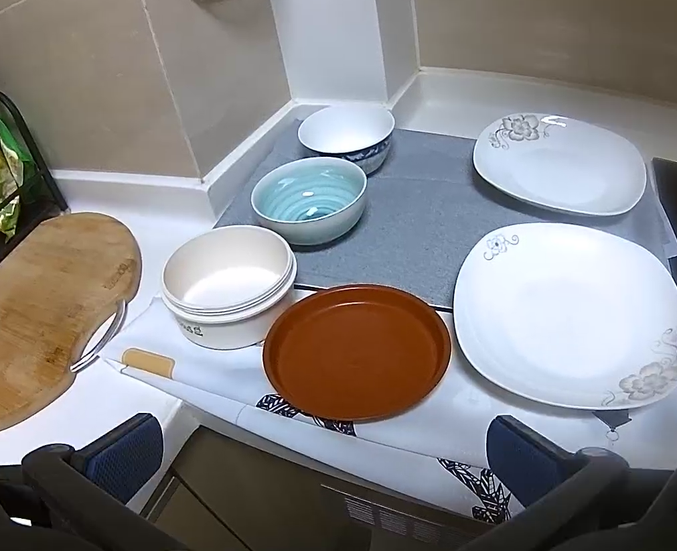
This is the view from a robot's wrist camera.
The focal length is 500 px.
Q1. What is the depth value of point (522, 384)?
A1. 34.9 centimeters.

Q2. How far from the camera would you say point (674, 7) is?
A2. 50.3 centimeters.

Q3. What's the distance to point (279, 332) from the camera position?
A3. 43.1 centimeters.

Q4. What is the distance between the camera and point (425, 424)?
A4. 35.9 centimeters.

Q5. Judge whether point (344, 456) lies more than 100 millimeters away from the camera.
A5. Yes.

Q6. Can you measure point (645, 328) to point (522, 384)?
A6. 12.2 centimeters.

